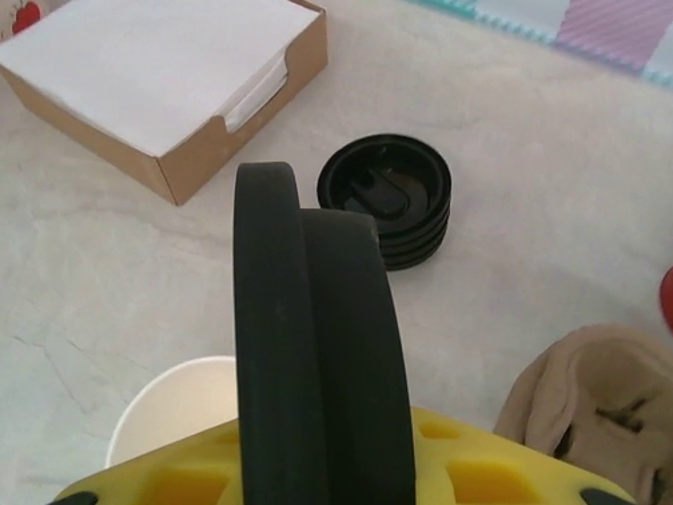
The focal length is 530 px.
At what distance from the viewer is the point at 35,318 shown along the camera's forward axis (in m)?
0.371

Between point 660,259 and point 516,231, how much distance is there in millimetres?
104

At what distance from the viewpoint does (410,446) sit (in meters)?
0.063

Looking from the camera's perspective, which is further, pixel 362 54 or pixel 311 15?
pixel 362 54

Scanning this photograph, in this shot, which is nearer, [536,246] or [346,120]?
[536,246]

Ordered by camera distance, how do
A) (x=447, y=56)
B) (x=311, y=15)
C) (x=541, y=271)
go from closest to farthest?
(x=541, y=271) < (x=311, y=15) < (x=447, y=56)

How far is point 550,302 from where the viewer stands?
0.370 meters

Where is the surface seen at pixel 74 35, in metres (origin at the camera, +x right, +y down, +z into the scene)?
(-0.227, -0.187, 0.440)

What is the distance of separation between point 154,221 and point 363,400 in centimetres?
38.1

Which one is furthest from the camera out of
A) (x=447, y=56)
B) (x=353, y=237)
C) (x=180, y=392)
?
(x=447, y=56)

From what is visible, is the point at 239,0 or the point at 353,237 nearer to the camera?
the point at 353,237

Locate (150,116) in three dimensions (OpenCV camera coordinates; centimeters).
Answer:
(-14.1, -10.3, 39.1)

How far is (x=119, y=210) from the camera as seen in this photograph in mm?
417

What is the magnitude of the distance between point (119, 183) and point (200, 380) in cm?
24.8

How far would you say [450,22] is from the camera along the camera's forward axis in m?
0.526

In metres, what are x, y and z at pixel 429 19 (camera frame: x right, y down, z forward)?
(0.095, -0.238, 0.528)

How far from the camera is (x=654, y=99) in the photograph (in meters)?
0.467

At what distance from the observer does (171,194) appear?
1.320ft

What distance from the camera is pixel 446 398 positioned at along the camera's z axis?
1.111ft

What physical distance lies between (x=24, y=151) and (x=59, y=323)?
0.179 meters

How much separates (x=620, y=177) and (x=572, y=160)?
39 millimetres

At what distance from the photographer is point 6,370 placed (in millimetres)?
352

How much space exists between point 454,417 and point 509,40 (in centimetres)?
37.1
